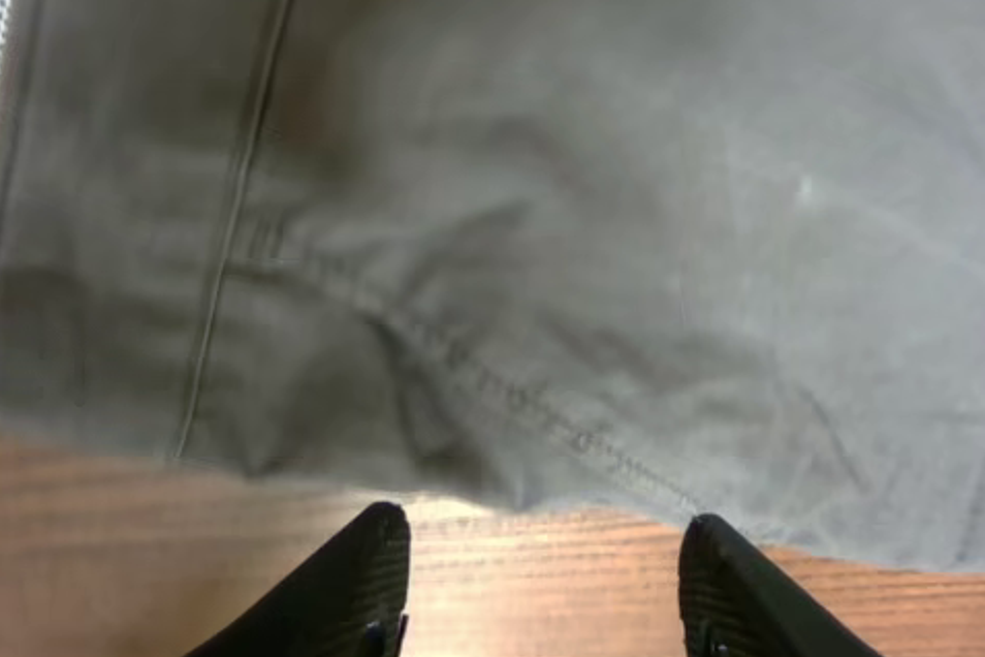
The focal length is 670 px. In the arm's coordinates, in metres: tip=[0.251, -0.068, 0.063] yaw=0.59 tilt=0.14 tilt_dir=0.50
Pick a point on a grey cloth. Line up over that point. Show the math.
Grey cloth: at (668, 224)
Spot straight below the gripper: (508, 320)
Error right in the image ≈ 0.035 m
Error up in the image ≈ 0.021 m
Image right, in the arm's axes = (cos(yaw), sin(yaw)) = (cos(0.59), sin(0.59)) = (0.831, 0.556)
Image up, in the arm's axes = (-sin(yaw), cos(yaw)) = (-0.556, 0.831)
Move = error right × image right + error up × image up = 0.035 × (0.831, 0.556) + 0.021 × (-0.556, 0.831) = (0.017, 0.037) m
Goal = tip + move = (0.251, -0.068) + (0.017, 0.037) = (0.268, -0.031) m
Length of the move = √(0.017² + 0.037²) = 0.041 m
Already lined up (within 0.02 m)? 0.041 ≥ 0.02, so no
